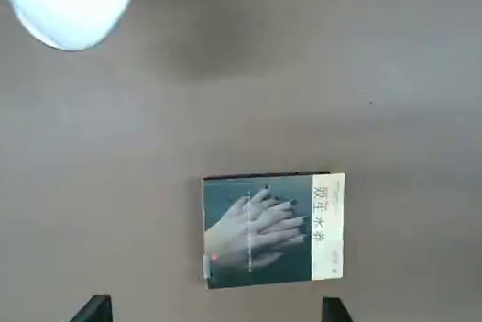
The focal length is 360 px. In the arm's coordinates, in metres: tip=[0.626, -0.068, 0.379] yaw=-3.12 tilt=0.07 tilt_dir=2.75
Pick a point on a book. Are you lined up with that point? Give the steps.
Book: pixel (274, 227)
Where the gripper would land: (220, 184)
Offset right in the image ≈ 0.078 m
Offset up in the image ≈ -0.067 m
Image right, in the arm's axes = (cos(yaw), sin(yaw)) = (cos(-3.12), sin(-3.12)) = (-1.000, -0.022)
Image up, in the arm's axes = (-sin(yaw), cos(yaw)) = (0.022, -1.000)
Move = offset right * image right + offset up * image up = 0.078 * (-1.000, -0.022) + (-0.067) * (0.022, -1.000) = (-0.079, 0.065) m
Target = tip + move = (0.626, -0.068) + (-0.079, 0.065) = (0.547, -0.003) m
Distance to move = sqrt((-0.079)^2 + 0.065^2) = 0.102 m
Lined up (within 0.02 m)? 0.102 >= 0.02, so no
